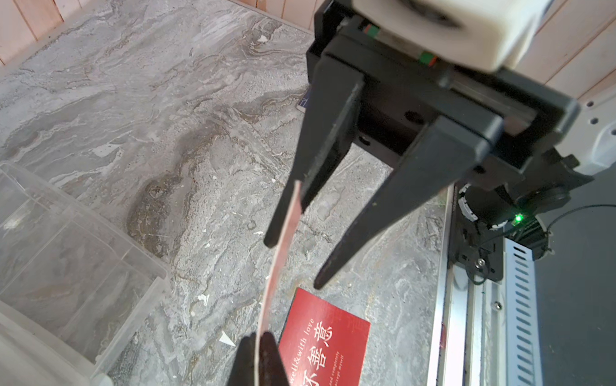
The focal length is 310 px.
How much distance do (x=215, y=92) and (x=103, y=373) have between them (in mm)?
385

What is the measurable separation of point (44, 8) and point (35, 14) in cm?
1.9

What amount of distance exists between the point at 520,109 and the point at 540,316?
43.6cm

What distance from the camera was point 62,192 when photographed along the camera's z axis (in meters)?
0.348

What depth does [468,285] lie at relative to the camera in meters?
0.450

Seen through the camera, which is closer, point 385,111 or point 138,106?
point 385,111

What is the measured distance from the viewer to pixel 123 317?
313 mm

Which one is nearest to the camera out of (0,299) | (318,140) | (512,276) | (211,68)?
(318,140)

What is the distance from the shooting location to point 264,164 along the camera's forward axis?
0.447 meters

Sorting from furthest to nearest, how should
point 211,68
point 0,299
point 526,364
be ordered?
point 211,68, point 526,364, point 0,299

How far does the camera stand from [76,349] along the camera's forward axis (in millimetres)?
287

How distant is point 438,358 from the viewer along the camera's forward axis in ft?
1.294

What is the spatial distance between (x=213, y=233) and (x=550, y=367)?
1.407ft

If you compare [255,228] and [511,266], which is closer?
[255,228]

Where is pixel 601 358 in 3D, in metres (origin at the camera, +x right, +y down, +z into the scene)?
(0.348, 0.184, 0.447)

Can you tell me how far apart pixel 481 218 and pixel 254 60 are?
1.407 ft

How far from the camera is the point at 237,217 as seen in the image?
399 mm

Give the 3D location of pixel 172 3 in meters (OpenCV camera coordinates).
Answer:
(-0.273, -0.355, 0.559)

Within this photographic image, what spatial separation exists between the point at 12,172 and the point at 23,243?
0.330 ft

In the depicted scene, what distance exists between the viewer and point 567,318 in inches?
18.24

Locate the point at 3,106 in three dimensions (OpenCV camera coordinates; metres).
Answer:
(-0.443, -0.117, 0.372)

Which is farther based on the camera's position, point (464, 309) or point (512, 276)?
point (512, 276)

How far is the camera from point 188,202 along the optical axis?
1.277 feet
